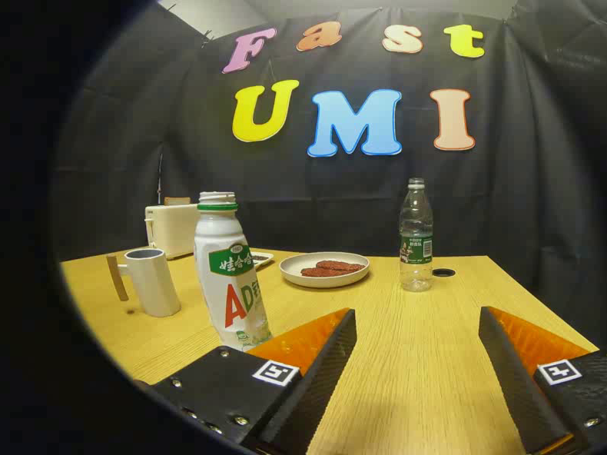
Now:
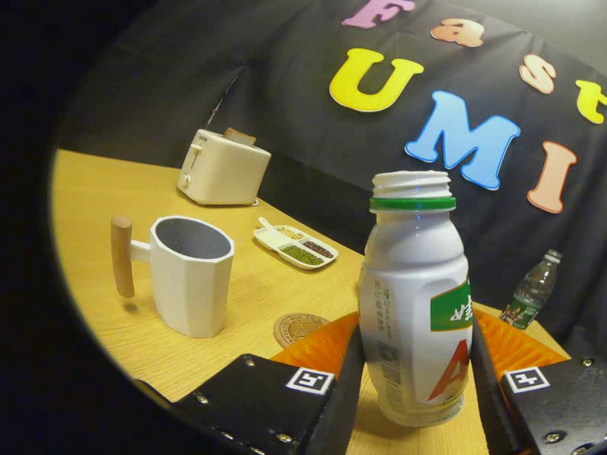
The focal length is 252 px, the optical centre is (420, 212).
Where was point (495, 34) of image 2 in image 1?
[353, 23]
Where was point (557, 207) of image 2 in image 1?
[468, 143]
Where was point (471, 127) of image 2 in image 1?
[355, 111]
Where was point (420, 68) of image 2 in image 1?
[296, 82]
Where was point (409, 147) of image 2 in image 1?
[311, 151]
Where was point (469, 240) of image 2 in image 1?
[397, 204]
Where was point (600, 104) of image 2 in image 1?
[475, 40]
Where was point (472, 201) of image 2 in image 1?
[383, 170]
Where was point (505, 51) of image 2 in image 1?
[365, 34]
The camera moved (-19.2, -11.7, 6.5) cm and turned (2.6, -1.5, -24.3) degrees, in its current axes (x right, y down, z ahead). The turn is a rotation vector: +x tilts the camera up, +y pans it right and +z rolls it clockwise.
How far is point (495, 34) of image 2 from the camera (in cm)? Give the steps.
Match in image 1: (353, 23)
Lens distortion: too large to triangulate
Depth by eye ~ 76.4 cm
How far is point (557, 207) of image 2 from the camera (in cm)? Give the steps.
Match in image 1: (468, 143)
Lens distortion: too large to triangulate
Depth by eye ~ 76.5 cm
